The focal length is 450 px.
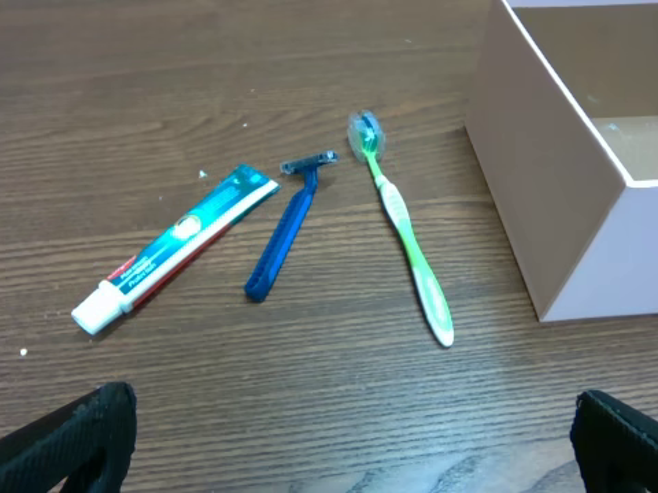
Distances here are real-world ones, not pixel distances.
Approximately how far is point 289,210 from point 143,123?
0.550 feet

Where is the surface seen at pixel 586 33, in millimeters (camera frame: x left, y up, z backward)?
(-178, 147, -294)

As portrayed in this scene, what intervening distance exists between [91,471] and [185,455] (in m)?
0.131

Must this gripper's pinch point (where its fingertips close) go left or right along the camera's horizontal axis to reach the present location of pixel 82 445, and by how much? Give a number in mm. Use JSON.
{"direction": "left", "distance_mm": 48}

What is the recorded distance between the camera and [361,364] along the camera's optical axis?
0.745 ft

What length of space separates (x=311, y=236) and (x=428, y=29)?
31.1 centimetres

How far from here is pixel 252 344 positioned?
0.238 metres

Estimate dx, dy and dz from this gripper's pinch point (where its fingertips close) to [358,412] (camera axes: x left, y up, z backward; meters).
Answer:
(-0.009, -0.046, -0.117)

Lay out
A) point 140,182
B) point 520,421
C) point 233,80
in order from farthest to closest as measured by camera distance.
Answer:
point 233,80, point 140,182, point 520,421

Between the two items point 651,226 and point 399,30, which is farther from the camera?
point 399,30

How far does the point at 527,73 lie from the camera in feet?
0.774

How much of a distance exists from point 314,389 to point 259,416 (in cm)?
2.9

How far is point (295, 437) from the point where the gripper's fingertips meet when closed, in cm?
12.5

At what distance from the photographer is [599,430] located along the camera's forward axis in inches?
3.22

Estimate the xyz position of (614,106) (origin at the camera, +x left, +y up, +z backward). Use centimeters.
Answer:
(-22.9, 11.2, -33.9)

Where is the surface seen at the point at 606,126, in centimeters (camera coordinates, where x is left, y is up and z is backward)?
(-22.4, 9.7, -34.3)

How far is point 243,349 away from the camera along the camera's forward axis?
9.30 inches

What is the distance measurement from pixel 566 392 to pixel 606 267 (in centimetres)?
6.5

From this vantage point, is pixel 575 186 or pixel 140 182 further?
pixel 140 182

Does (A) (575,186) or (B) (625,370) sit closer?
(A) (575,186)

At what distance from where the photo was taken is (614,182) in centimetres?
16.5

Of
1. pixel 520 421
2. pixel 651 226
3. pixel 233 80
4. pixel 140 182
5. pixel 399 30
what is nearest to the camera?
pixel 651 226

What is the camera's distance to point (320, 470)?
0.644ft

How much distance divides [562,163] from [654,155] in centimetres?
18.2

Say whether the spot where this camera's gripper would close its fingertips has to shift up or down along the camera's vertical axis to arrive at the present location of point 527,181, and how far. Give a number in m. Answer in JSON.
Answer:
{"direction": "up", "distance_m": 0.071}

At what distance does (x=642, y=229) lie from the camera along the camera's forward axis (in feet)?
0.576

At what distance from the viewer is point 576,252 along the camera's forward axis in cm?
19.6
